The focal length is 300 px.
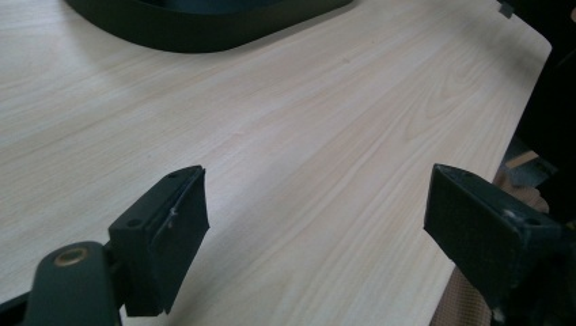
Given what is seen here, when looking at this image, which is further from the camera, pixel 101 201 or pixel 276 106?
pixel 276 106

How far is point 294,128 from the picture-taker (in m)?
0.19

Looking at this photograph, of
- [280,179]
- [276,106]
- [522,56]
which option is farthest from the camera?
[522,56]

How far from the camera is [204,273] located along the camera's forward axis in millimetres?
131

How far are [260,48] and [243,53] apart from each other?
0.051 feet

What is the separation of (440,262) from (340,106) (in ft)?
0.40

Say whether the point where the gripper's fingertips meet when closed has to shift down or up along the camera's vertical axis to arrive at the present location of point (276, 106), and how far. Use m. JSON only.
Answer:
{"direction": "up", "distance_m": 0.045}

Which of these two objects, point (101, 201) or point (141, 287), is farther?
point (101, 201)

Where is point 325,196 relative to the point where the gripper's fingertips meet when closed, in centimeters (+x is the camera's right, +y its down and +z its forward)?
(1.2, 1.2, 5.9)

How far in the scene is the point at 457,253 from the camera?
0.08 metres

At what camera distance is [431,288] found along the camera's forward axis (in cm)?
16.6

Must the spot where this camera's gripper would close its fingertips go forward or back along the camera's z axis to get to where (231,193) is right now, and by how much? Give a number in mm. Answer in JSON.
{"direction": "forward", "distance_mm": 41}

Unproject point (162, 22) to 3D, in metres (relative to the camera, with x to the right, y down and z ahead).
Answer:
(-0.072, -0.081, 0.168)

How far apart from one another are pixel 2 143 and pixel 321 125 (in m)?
0.17

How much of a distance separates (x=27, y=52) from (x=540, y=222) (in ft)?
0.73

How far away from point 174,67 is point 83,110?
0.06 meters

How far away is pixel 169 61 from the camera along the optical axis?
0.18 m

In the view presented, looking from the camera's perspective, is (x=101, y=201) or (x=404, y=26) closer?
(x=101, y=201)

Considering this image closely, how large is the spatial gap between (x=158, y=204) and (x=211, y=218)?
2.90 inches

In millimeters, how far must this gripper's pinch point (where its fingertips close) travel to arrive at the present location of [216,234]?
59

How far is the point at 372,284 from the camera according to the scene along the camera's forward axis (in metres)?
0.16

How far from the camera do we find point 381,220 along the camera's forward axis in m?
0.18

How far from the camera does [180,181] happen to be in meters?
0.09

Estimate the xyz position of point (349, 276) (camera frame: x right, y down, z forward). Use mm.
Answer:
(32, 59, 154)

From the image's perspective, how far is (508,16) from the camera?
1.457 ft

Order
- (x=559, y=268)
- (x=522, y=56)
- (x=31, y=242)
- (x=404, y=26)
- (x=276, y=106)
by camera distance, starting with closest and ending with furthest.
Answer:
(x=559, y=268) < (x=31, y=242) < (x=276, y=106) < (x=404, y=26) < (x=522, y=56)

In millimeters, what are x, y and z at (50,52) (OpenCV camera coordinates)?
(-129, -60, 159)
